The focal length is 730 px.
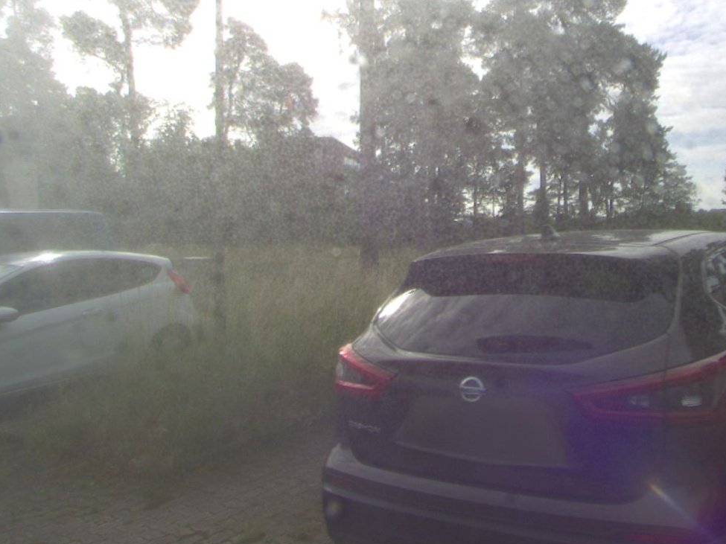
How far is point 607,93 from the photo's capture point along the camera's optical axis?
46.7 meters

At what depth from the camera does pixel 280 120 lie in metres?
64.4

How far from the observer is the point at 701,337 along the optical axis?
243cm

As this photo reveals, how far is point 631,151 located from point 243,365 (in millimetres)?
42906

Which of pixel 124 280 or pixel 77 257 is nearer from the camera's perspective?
pixel 77 257

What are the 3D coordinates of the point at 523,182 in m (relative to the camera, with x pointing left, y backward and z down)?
(-11.08, -48.91, -5.89)

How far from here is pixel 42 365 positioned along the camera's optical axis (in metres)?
7.29

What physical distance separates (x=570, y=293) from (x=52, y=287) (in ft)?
22.8

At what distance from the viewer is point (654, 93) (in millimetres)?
44776

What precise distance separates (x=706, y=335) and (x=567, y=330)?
1664 mm

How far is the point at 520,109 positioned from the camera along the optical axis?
56.4 metres

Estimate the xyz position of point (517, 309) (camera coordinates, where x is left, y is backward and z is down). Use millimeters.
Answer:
(-732, -3375, 172)

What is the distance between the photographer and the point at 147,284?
8341 mm

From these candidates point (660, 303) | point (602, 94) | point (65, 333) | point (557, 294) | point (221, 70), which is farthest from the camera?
point (602, 94)

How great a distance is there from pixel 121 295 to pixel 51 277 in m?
0.90

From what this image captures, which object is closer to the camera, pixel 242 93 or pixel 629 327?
pixel 629 327

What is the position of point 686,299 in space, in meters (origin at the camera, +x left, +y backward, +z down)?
(-1.15, -2.50, 0.10)

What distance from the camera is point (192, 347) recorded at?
7.03 metres

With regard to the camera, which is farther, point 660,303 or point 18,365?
point 18,365

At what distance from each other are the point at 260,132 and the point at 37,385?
63.8 meters

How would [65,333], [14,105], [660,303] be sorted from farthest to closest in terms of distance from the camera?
[14,105] > [65,333] > [660,303]

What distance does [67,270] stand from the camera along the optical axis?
791 centimetres

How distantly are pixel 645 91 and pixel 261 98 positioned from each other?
130 ft
